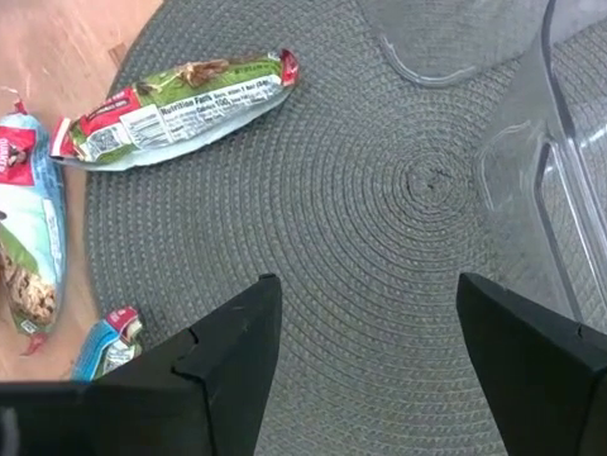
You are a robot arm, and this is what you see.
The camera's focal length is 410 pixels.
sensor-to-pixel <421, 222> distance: 21.2 centimetres
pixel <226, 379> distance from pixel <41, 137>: 21.6 centimetres
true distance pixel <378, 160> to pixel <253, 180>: 6.8 centimetres
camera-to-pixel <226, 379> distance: 7.0 centimetres
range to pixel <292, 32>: 23.7 centimetres
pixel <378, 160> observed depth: 21.9 centimetres
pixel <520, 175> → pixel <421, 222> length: 5.8 centimetres
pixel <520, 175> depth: 20.8 centimetres
